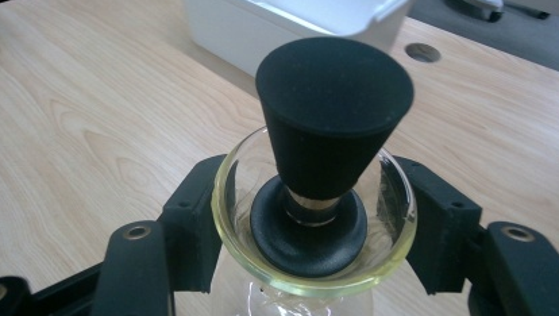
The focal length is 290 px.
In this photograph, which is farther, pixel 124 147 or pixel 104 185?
pixel 124 147

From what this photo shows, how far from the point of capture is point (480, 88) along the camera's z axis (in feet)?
1.191

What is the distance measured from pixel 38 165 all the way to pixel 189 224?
0.284 m

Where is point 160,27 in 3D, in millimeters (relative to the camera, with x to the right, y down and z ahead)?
(-174, -190, 424)

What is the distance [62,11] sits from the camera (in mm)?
446

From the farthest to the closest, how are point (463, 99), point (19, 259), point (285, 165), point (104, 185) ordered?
point (463, 99) > point (104, 185) > point (19, 259) > point (285, 165)

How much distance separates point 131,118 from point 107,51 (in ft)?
0.462

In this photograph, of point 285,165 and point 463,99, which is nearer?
point 285,165

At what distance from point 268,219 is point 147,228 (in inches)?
1.06

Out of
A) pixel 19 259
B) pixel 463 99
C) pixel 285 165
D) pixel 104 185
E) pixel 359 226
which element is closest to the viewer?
pixel 285 165

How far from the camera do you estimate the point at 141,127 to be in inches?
11.88

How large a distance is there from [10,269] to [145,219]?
0.312 ft

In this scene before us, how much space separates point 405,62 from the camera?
0.392m

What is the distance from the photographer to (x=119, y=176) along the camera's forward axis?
26.5cm

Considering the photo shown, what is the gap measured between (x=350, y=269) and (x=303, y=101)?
0.044m

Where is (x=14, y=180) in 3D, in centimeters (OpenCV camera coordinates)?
(-23.5, 2.0, 25.9)

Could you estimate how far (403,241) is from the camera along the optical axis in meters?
0.063

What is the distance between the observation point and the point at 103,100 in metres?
0.326

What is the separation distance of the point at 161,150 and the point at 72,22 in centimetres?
30.5

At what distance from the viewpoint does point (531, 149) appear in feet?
0.990

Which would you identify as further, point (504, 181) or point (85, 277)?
point (504, 181)

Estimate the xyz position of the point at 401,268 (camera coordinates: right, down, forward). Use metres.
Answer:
(0.093, 0.083, 0.221)

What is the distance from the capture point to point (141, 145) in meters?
0.288
